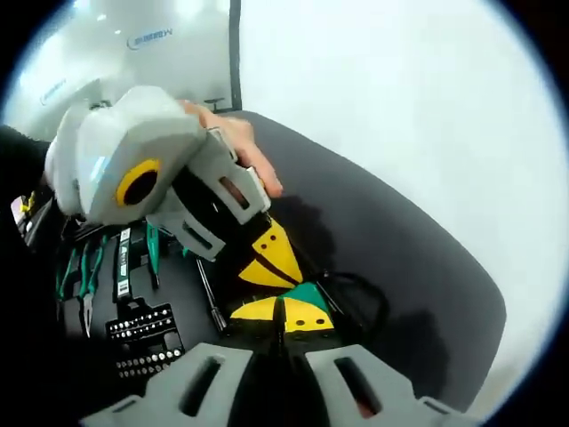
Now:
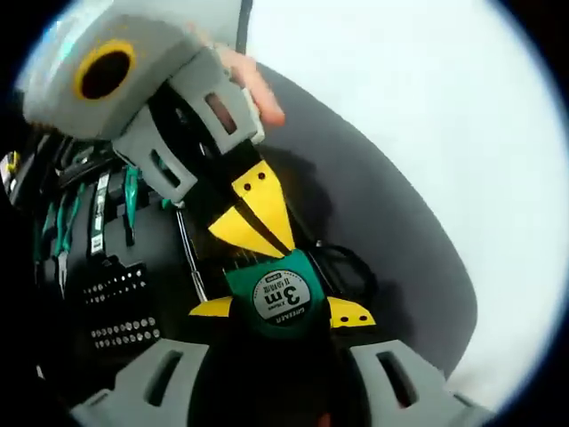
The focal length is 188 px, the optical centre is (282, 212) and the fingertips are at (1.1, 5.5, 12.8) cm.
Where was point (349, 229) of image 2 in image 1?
[356, 255]
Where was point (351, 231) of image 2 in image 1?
[358, 258]
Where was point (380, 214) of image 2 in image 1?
[386, 239]
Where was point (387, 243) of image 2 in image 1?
[397, 264]
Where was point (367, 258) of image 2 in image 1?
[378, 280]
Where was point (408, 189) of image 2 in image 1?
[415, 211]
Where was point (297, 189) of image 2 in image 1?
[303, 228]
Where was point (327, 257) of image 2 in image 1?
[337, 285]
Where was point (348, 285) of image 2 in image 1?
[361, 308]
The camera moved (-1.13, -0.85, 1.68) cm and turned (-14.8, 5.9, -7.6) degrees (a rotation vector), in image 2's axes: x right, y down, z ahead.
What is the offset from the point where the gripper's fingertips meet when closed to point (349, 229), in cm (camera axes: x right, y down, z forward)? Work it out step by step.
In image 1: (356, 255)
Lens distortion: too large to triangulate
Estimated depth ≈ 17.9 cm
Right of the camera ≈ 6.7 cm
Down from the camera ≈ 1.6 cm
From the fingertips = (right, down, depth) − fingertips = (6.7, 1.6, 17.9) − (1.1, 5.5, 12.8) = (5.6, -3.9, 5.1) cm
Between the fingers? no
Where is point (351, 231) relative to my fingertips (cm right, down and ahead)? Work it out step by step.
In image 1: (358, 258)
Lens distortion: too large to triangulate
Estimated depth ≈ 17.8 cm
Right of the camera ≈ 6.9 cm
Down from the camera ≈ 1.9 cm
From the fingertips = (right, down, depth) − fingertips = (6.9, 1.9, 17.8) − (1.1, 5.5, 12.8) = (5.8, -3.6, 5.0) cm
Between the fingers? no
